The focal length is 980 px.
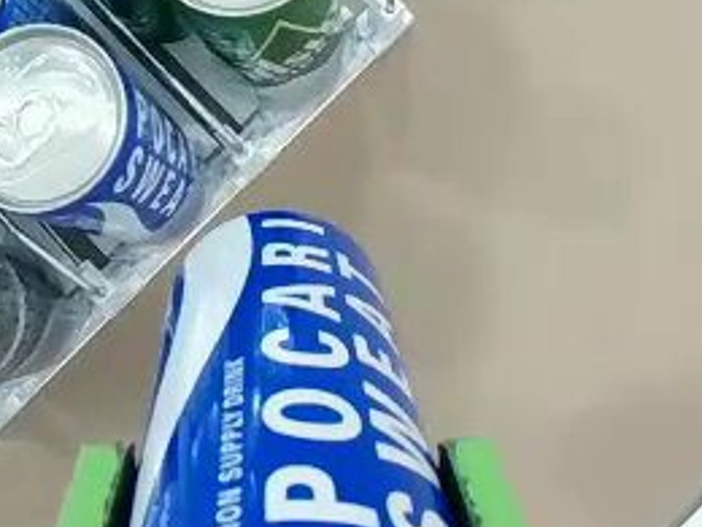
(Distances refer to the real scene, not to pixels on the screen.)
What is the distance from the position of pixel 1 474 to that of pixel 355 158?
0.657ft

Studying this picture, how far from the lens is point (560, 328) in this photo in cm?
38.7

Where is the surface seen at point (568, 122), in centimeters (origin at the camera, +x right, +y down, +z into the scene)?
(9.0, -5.7, 38.9)

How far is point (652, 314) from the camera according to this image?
1.267ft

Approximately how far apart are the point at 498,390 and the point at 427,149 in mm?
101

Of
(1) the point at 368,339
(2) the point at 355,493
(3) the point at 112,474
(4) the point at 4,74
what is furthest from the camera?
(4) the point at 4,74

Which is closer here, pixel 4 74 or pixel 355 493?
pixel 355 493

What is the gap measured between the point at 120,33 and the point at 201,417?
0.27 metres

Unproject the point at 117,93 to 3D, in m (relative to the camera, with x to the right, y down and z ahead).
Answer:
(-0.062, -0.045, 0.251)

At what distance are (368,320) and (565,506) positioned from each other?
236 millimetres

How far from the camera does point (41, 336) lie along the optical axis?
0.35 metres

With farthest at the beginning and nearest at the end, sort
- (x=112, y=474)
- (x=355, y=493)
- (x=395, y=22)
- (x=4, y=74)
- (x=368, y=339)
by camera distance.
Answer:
1. (x=395, y=22)
2. (x=4, y=74)
3. (x=368, y=339)
4. (x=112, y=474)
5. (x=355, y=493)

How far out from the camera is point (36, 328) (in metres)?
0.34

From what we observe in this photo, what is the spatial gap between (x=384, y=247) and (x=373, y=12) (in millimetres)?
94

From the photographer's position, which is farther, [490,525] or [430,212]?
[430,212]

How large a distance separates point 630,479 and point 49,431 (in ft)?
0.79

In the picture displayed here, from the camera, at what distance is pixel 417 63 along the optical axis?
39.1 centimetres

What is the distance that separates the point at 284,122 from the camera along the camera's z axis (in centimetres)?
38.5

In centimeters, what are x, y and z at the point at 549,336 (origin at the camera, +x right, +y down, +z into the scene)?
(8.0, 3.0, 38.7)

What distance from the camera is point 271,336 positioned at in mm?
162

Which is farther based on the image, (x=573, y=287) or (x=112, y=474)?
(x=573, y=287)

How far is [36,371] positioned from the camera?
0.37 meters

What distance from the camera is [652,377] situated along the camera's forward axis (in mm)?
385
